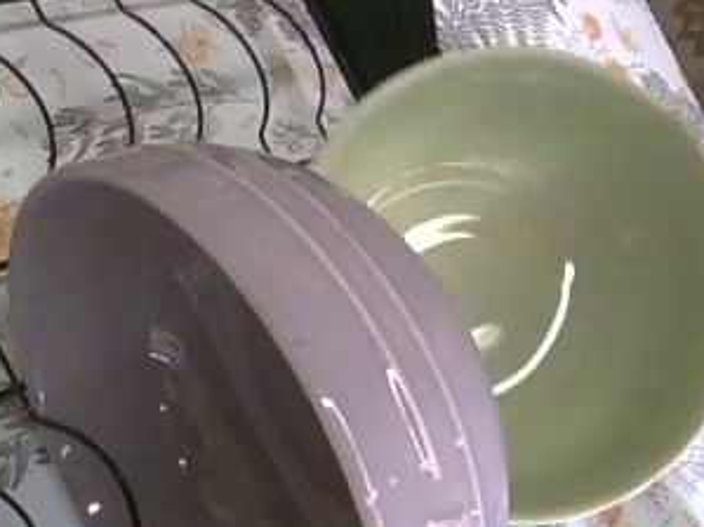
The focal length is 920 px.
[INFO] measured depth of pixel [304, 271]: 16.8 centimetres
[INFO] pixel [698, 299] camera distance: 28.4 centimetres
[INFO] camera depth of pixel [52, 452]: 27.9 centimetres
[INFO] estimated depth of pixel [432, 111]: 28.8 centimetres
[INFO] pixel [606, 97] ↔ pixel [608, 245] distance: 4.9 centimetres
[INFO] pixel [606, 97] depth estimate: 27.9 centimetres
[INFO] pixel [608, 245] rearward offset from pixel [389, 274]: 12.4 centimetres
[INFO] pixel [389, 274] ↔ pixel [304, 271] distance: 1.9 centimetres
